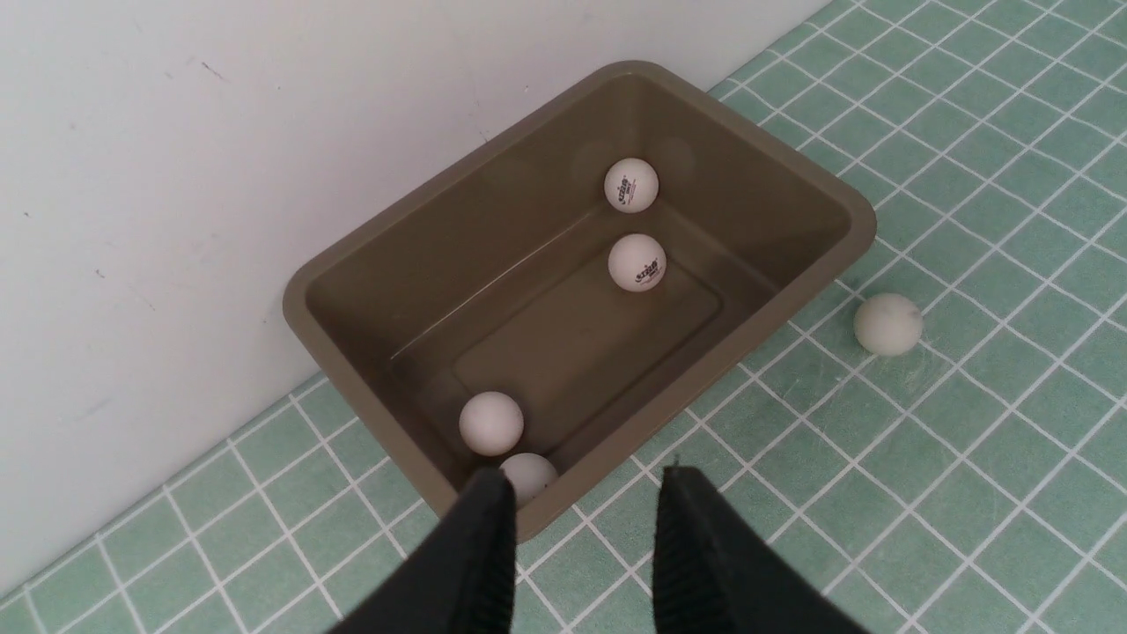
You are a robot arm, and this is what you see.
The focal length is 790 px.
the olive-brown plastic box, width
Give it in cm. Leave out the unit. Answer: 30.2
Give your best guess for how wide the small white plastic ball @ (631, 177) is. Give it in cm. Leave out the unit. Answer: 4.0
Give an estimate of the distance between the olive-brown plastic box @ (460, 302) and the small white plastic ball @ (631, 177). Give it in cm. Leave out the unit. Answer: 15.4
